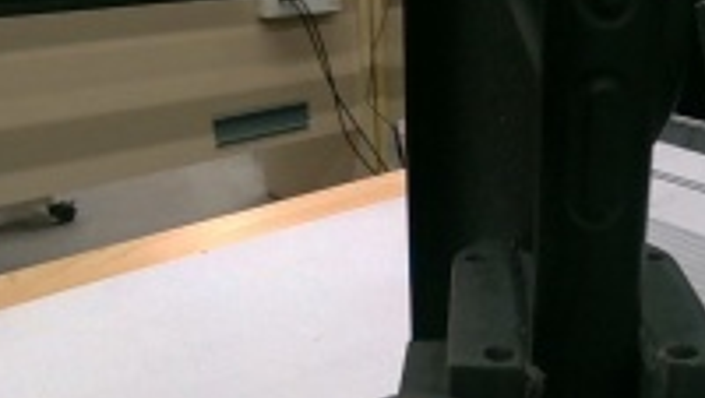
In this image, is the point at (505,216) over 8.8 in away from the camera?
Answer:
No.
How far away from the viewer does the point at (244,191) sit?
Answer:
2353 mm.
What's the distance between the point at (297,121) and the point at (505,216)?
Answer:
1615 mm.
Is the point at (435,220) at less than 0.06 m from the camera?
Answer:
No.
